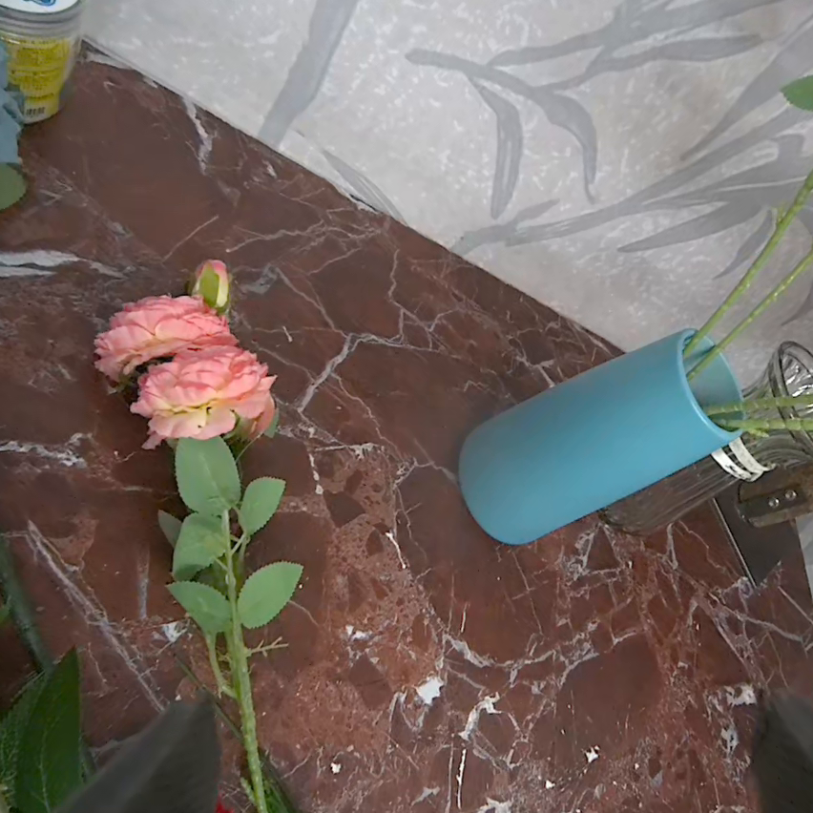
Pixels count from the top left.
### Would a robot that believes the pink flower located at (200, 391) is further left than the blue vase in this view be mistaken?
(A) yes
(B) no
(B)

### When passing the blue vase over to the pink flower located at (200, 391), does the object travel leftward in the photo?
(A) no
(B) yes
(B)

